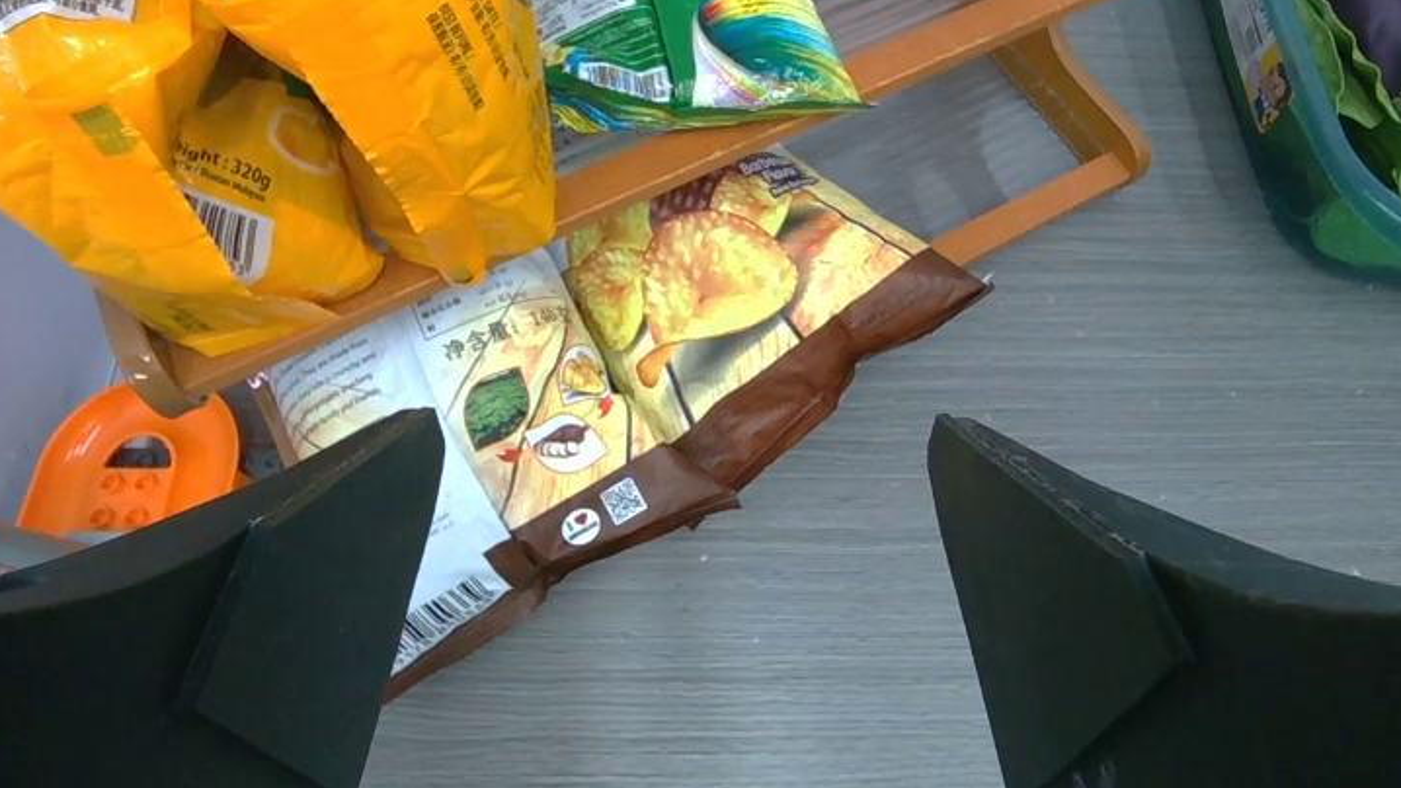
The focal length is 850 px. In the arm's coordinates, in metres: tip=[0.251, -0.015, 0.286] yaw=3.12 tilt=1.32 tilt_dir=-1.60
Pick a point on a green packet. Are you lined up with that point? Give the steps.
Green packet: at (683, 39)
Spot straight below the gripper: (668, 621)
Error right in the picture ≈ 0.001 m
Error up in the picture ≈ 0.184 m
Picture right, in the arm's axes = (cos(yaw), sin(yaw)) = (cos(3.12), sin(3.12)) = (-1.000, 0.022)
Picture up, in the arm's axes = (-sin(yaw), cos(yaw)) = (-0.022, -1.000)
Move = error right × picture right + error up × picture up = 0.001 × (-1.000, 0.022) + 0.184 × (-0.022, -1.000) = (-0.005, -0.184) m
Target = tip + move = (0.251, -0.015) + (-0.005, -0.184) = (0.246, -0.199) m
Length of the move = √((-0.005)² + (-0.184)²) = 0.184 m
Lined up (within 0.02 m)? 0.184 ≥ 0.02, so no
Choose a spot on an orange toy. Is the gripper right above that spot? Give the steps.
Orange toy: at (86, 498)
Spot straight below the gripper: (668, 621)
Error right in the picture ≈ -0.270 m
Error up in the picture ≈ 0.048 m
Picture right, in the arm's axes = (cos(yaw), sin(yaw)) = (cos(3.12), sin(3.12)) = (-1.000, 0.022)
Picture up, in the arm's axes = (-sin(yaw), cos(yaw)) = (-0.022, -1.000)
Move = error right × picture right + error up × picture up = -0.270 × (-1.000, 0.022) + 0.048 × (-0.022, -1.000) = (0.269, -0.054) m
Target = tip + move = (0.251, -0.015) + (0.269, -0.054) = (0.520, -0.069) m
Length of the move = √(0.269² + (-0.054)²) = 0.274 m
Lined up (within 0.02 m)? 0.274 ≥ 0.02, so no
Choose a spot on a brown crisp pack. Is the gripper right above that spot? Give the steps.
Brown crisp pack: at (748, 283)
Spot straight below the gripper: (668, 621)
Error right in the picture ≈ 0.033 m
Error up in the picture ≈ 0.134 m
Picture right, in the arm's axes = (cos(yaw), sin(yaw)) = (cos(3.12), sin(3.12)) = (-1.000, 0.022)
Picture up, in the arm's axes = (-sin(yaw), cos(yaw)) = (-0.022, -1.000)
Move = error right × picture right + error up × picture up = 0.033 × (-1.000, 0.022) + 0.134 × (-0.022, -1.000) = (-0.036, -0.133) m
Target = tip + move = (0.251, -0.015) + (-0.036, -0.133) = (0.215, -0.148) m
Length of the move = √((-0.036)² + (-0.133)²) = 0.138 m
Lined up (within 0.02 m)? 0.138 ≥ 0.02, so no
